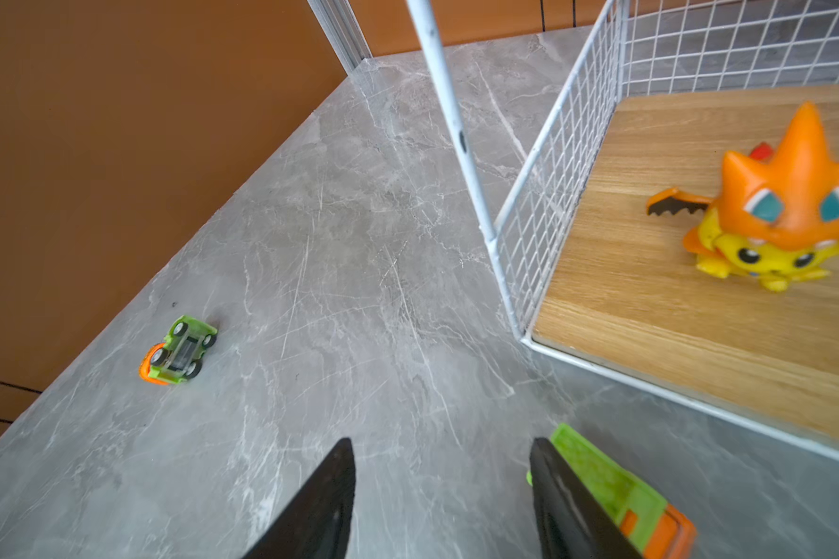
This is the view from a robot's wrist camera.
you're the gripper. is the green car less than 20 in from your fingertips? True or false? true
